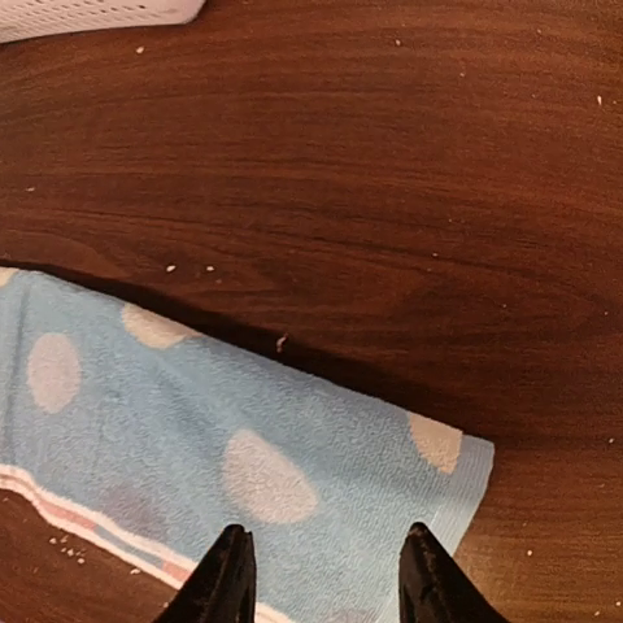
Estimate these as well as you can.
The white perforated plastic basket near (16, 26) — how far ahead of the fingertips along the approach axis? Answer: 22.4 centimeters.
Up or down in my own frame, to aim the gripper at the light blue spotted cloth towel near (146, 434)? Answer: Down.
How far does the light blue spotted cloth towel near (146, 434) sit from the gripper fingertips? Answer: 13.1 centimeters.
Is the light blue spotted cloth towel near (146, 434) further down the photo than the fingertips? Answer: No.
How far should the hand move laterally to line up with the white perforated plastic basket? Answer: Left: 22.4 centimeters.
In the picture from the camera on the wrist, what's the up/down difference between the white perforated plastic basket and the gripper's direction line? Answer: Up: 18.7 centimeters.
